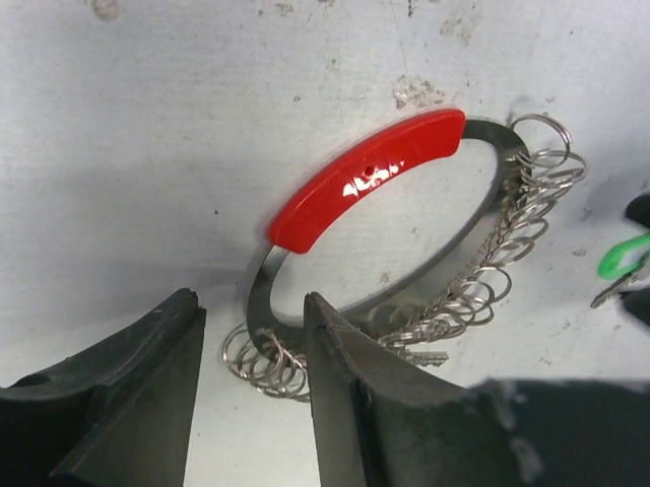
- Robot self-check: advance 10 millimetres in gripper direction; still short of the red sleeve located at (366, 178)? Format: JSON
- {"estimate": true}
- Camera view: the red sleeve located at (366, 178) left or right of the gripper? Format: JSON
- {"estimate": "right"}
